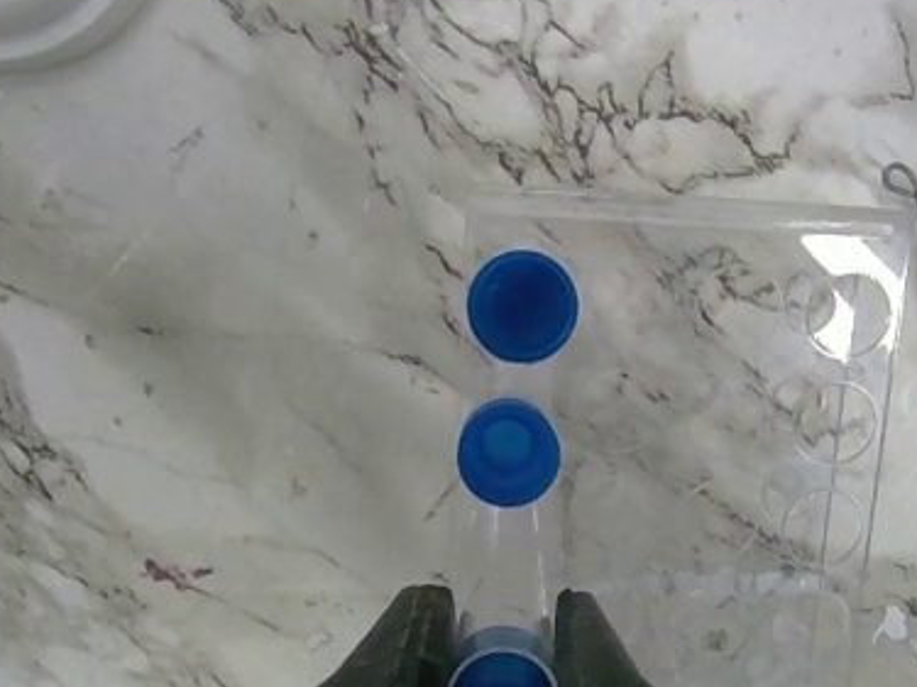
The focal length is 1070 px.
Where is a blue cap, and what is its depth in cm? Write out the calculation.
Location: (519, 299)
Edge pixels: (523, 250), (523, 363)
Apparent span = 363 - 250 = 113 px
True span ≈ 1.3 cm
Distance from the camera = focal length * true span / apparent span = 1070 * 1.3 / 113 = 12.3 cm
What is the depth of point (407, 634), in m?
0.121
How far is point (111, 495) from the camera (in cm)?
22.1
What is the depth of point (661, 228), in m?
0.209
